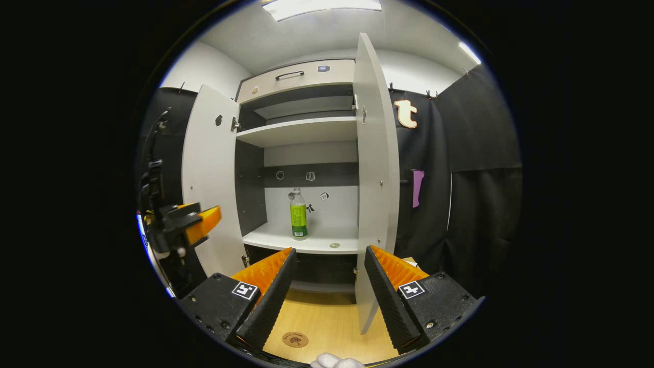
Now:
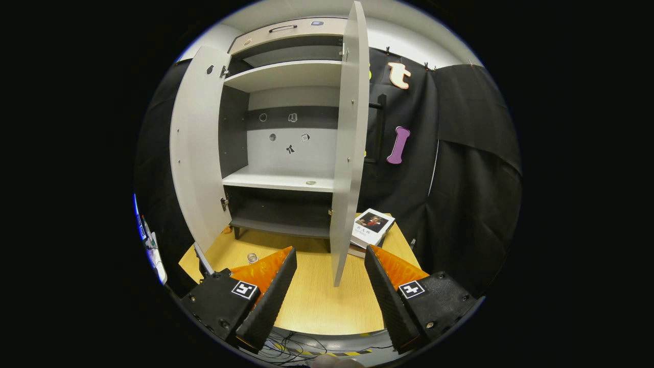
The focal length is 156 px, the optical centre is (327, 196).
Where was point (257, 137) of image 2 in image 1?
[275, 195]
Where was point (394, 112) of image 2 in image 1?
[407, 156]
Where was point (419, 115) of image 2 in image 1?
[430, 152]
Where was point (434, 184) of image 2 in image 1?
[451, 218]
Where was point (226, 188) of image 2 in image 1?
[246, 247]
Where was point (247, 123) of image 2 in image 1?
[264, 180]
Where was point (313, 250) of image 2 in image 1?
[338, 303]
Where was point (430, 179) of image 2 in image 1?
[448, 213]
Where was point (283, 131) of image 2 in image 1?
[302, 190]
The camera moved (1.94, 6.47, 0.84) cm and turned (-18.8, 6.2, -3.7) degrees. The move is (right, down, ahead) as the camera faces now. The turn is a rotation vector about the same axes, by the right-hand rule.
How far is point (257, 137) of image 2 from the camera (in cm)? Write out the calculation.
Match in image 1: (275, 195)
Lens distortion: too large to triangulate
Depth by eye ≈ 62.1 cm
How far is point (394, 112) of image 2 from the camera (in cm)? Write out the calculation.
Match in image 1: (407, 156)
Lens distortion: too large to triangulate
Depth by eye ≈ 80.6 cm
